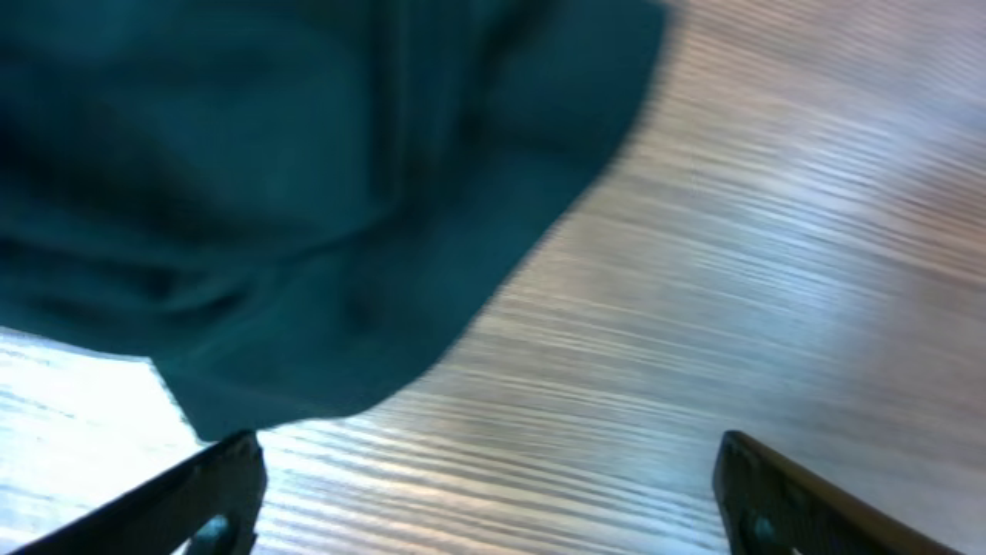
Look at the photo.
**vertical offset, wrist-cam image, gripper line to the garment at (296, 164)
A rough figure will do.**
That's 4 centimetres up, gripper frame.

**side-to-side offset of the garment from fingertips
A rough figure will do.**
About 5 centimetres left.

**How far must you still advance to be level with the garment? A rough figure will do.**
That'd be 5 centimetres.

